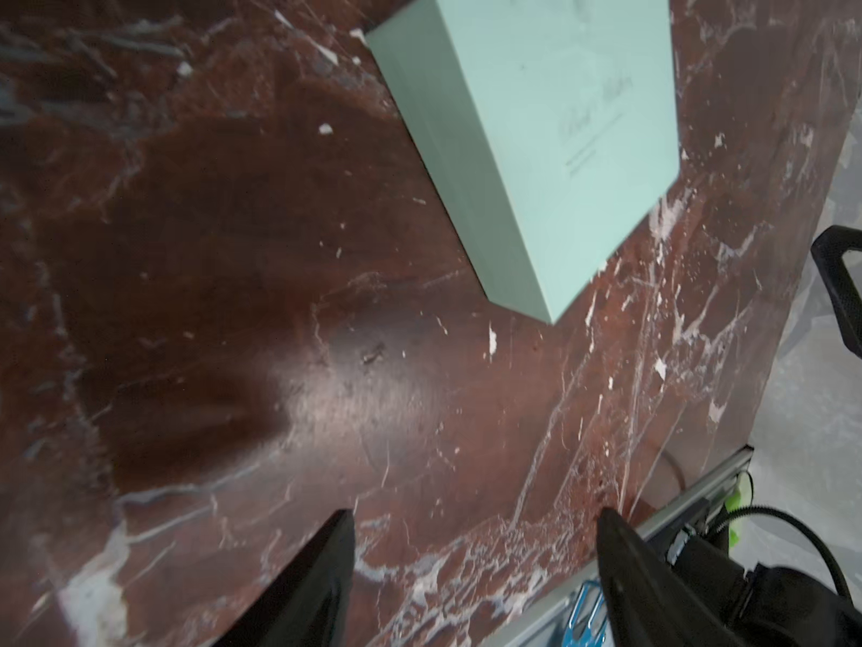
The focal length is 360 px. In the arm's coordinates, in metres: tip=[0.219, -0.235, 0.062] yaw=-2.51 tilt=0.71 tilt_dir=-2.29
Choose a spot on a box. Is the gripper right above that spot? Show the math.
Box: pixel (531, 88)
Going straight down, the gripper lands at: (379, 430)
Error right in the image ≈ 0.037 m
Error up in the image ≈ 0.103 m
Image right, in the arm's axes = (cos(yaw), sin(yaw)) = (cos(-2.51), sin(-2.51)) = (-0.807, -0.590)
Image up, in the arm's axes = (-sin(yaw), cos(yaw)) = (0.590, -0.807)
Move = error right × image right + error up × image up = 0.037 × (-0.807, -0.590) + 0.103 × (0.590, -0.807) = (0.031, -0.105) m
Goal = tip + move = (0.219, -0.235) + (0.031, -0.105) = (0.250, -0.340) m
Distance to move = √(0.031² + (-0.105)²) = 0.109 m
Lined up (within 0.02 m)? 0.109 ≥ 0.02, so no
